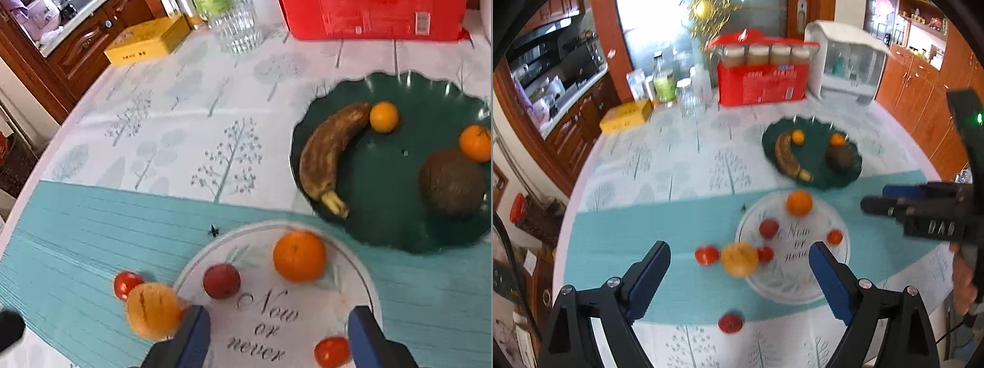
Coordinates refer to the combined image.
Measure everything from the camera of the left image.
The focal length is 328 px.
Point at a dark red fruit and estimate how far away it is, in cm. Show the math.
Pixel: (221, 280)
Edge pixels: (202, 281), (241, 281)
Size in pixels = 241 − 202 = 39 px
True size ≈ 3.4 cm
Depth = focal length × true size / size in pixels = 328 × 3.4 / 39 = 28.6 cm
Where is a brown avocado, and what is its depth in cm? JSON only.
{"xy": [452, 182], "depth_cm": 23.7}
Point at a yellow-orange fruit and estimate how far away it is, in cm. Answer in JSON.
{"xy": [153, 310], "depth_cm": 25.7}
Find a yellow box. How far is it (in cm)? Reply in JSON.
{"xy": [149, 42], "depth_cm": 53.9}
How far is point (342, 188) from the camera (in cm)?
31.6
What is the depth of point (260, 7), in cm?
48.9
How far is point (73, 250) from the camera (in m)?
0.377
